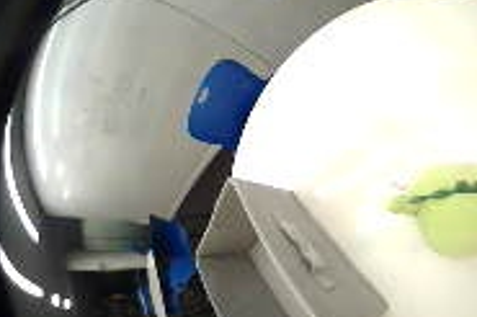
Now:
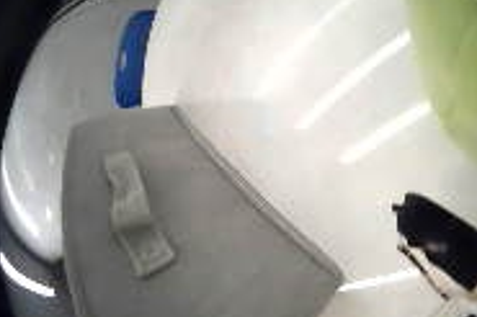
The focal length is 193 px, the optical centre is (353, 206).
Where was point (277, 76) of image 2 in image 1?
[382, 222]
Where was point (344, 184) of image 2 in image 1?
[400, 269]
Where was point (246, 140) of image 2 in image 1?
[356, 240]
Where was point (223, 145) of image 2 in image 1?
[337, 235]
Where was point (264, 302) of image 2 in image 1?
[367, 307]
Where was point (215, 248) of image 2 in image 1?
[347, 284]
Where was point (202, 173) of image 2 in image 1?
[329, 248]
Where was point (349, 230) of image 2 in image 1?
[397, 286]
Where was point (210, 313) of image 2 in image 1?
[352, 306]
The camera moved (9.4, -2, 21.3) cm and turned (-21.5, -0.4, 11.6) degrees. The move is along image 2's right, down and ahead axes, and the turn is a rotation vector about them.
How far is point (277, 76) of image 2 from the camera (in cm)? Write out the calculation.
In image 1: (382, 222)
Lens distortion: too large to triangulate
Depth ≈ 10.8 cm
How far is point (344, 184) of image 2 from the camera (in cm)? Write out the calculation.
In image 1: (400, 269)
Lens distortion: small
With the camera's turn undone = (400, 269) rotated by (21.5, 0.4, -11.6) degrees = (404, 185)
Disparity in x = 404 − 344 = 60 px
Pixels from centre = 404 − 353 = 51 px
Depth = (focal length × move right − pixels from centre × move ahead) ÷ disparity = (193 × 9.4 − 51 × 21.3) ÷ 60 = (1814.2 − 1086.3) ÷ 60 = 727.9 ÷ 60 = 12.1 cm
